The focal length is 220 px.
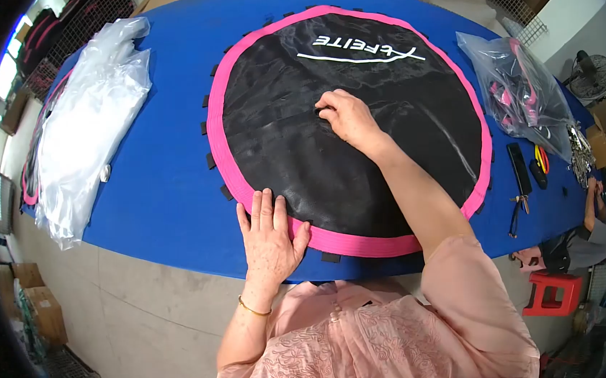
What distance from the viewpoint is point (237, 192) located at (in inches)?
16.10

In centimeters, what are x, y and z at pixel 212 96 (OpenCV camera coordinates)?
(-21.3, -21.0, 45.2)

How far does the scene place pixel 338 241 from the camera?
38.6 cm

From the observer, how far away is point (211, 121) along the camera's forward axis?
443mm

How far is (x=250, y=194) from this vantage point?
0.413m

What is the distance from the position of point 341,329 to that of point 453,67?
749 millimetres

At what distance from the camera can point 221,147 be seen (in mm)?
431

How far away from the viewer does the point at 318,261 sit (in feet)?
1.277

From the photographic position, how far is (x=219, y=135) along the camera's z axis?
1.435 ft

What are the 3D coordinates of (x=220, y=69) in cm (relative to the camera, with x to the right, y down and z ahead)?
(-20.6, -28.8, 45.8)

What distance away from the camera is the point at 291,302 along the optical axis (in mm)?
423

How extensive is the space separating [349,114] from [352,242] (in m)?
0.229

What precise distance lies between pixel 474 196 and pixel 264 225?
466 mm

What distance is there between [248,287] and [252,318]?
0.058m

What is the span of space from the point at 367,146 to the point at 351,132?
38mm

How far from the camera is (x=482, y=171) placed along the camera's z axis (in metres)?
0.414

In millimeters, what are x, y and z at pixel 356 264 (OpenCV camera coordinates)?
(100, 145, 399)

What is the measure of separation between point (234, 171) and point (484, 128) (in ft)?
2.099
